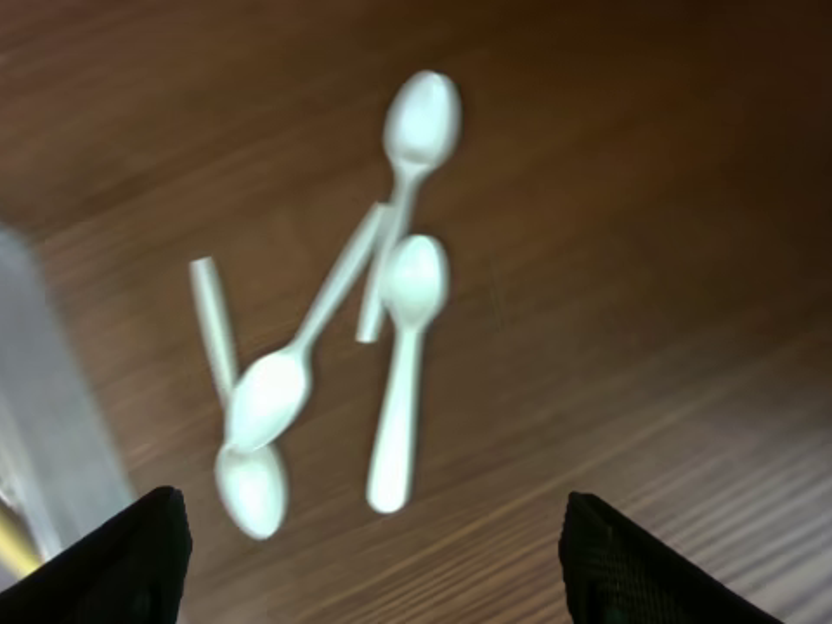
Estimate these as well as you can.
- Sideways, where's the white spoon handle at pixel (201, 267) compared to the fingertips?
1: 4 inches to the right
2: 4 inches to the left
- 2
- How far must the jaws travel forward to reach the level of the white spoon handle at pixel (201, 267)?
1: 10 inches
2: 5 inches
- 1
